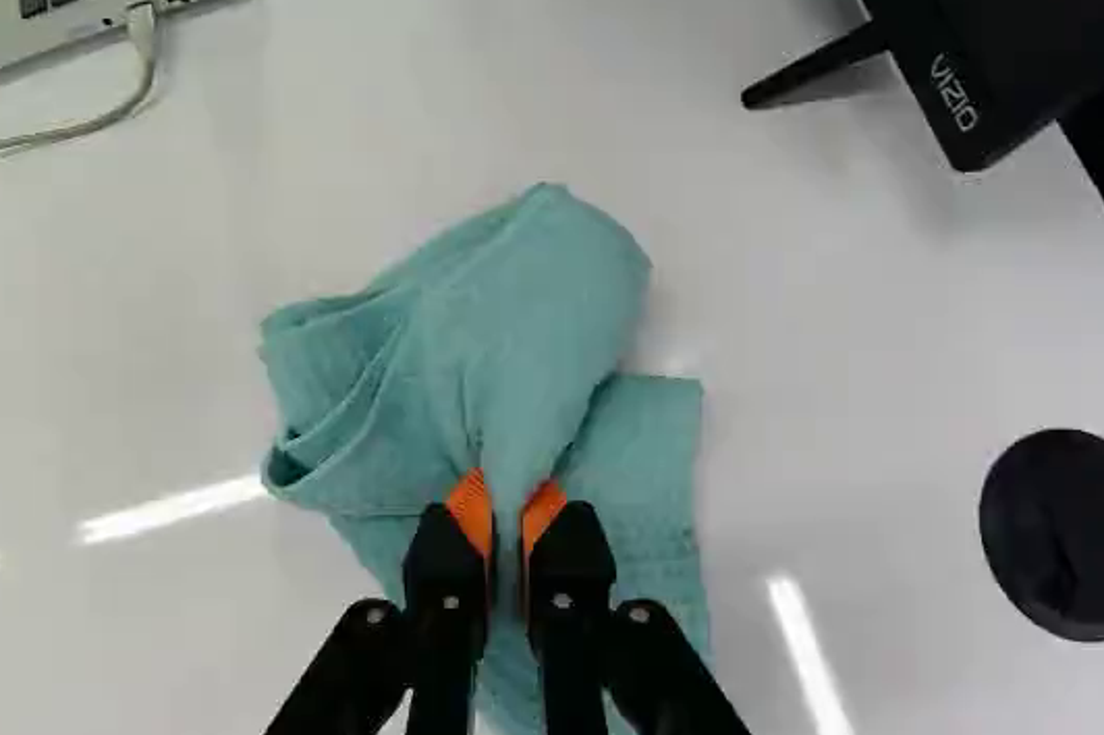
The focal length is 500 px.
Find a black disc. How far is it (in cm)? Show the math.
Pixel: (1067, 534)
Edges: (1062, 428), (1062, 638)
Size in the image = 638 − 428 = 210 px
Actual size ≈ 8.9 cm
Depth = focal length × actual size ÷ size in the image = 500 × 8.9 ÷ 210 = 21.2 cm
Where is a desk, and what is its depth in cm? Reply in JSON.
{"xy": [131, 364], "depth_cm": 23.0}
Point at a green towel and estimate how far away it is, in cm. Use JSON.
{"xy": [538, 312], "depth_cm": 17.9}
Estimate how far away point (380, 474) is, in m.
0.187
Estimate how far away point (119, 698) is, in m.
0.201
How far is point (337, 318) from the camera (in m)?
0.202
